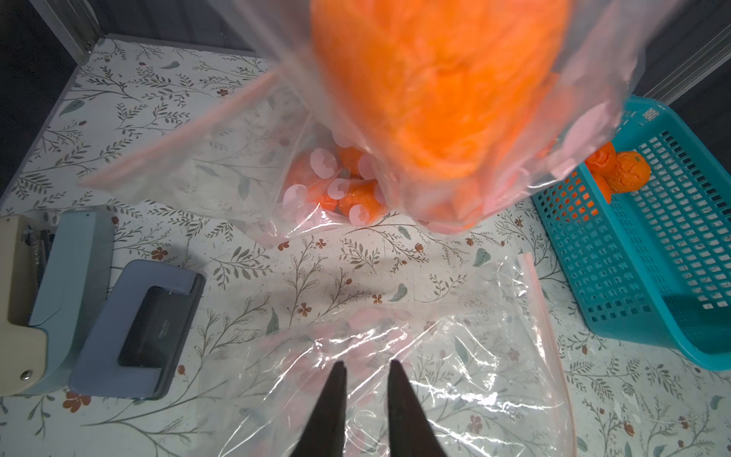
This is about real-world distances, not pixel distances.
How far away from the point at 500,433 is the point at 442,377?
0.243 ft

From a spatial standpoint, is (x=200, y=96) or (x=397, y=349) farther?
(x=200, y=96)

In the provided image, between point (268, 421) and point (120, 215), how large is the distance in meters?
0.26

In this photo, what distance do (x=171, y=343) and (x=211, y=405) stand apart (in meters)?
0.06

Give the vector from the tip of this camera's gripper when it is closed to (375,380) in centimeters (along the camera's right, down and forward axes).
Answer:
(1.0, 9.6, 16.8)

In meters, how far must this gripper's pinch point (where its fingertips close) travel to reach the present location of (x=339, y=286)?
0.20

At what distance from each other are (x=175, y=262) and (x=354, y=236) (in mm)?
200

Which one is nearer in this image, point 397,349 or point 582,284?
point 397,349

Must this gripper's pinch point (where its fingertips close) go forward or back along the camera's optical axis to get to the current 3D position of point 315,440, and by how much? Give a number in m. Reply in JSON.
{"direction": "back", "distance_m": 0.034}

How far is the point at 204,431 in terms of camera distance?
0.728ft

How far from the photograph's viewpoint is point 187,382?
0.23 metres

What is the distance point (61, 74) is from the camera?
14.91 inches

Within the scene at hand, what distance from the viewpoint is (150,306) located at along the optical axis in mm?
236

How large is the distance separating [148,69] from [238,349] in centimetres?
40.8

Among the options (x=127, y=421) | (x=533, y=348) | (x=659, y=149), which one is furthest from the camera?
(x=659, y=149)

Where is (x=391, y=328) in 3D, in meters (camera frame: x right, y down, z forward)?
(0.029, 0.105, 0.288)

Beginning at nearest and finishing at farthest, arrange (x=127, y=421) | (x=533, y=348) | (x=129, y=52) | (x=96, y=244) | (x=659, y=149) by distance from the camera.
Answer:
1. (x=127, y=421)
2. (x=96, y=244)
3. (x=533, y=348)
4. (x=129, y=52)
5. (x=659, y=149)

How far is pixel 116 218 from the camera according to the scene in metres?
0.28

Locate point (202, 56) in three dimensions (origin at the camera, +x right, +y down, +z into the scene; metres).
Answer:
(-0.263, -0.259, 0.414)

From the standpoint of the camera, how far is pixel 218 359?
246mm

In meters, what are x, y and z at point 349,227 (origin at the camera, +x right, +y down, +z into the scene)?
(-0.021, 0.000, 0.333)

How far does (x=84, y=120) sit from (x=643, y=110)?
826 millimetres

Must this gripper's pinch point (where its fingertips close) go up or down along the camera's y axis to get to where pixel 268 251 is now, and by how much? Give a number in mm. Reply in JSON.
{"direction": "up", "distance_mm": 25}

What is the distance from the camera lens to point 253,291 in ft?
0.91

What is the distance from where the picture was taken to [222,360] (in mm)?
246

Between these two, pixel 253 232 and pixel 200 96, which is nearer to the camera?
pixel 253 232

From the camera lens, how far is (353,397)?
0.25m
